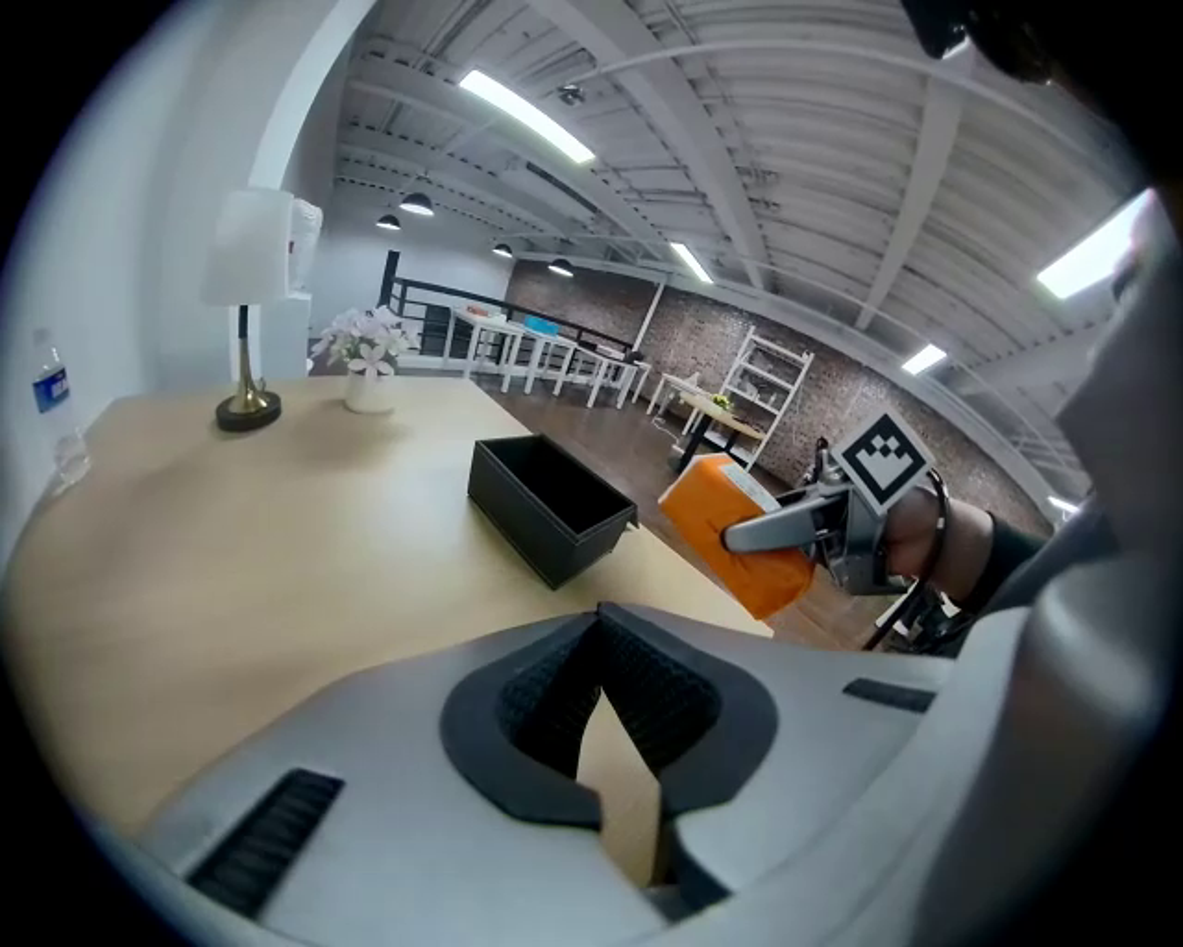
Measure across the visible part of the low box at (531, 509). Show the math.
True size ≈ 15.2 cm
Edges: (504, 537), (579, 462)
Size in the image = √((579 − 504)² + (537 − 462)²) = 106 px
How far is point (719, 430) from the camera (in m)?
4.326
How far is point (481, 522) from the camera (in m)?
0.365
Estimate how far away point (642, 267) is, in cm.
463.5
